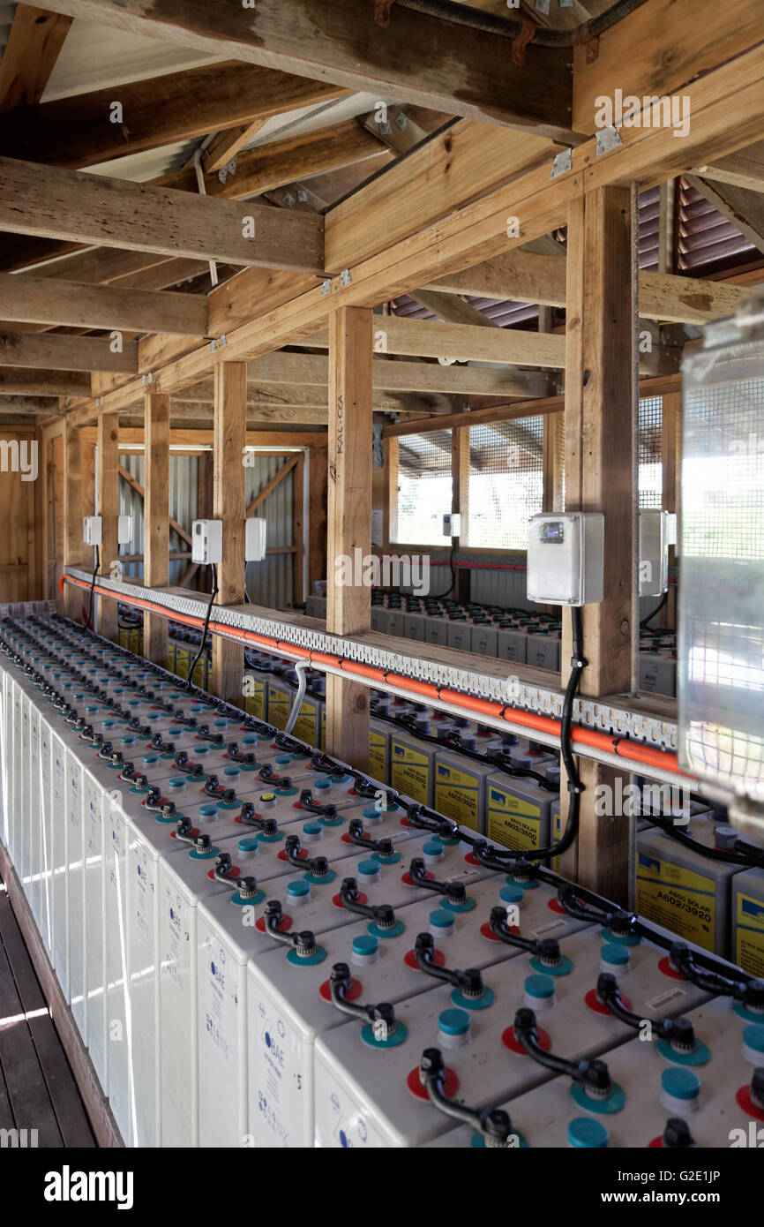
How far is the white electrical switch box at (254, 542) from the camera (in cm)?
468.4
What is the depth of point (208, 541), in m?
4.504
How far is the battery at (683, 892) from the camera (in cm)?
214.6
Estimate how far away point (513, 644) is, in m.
6.205
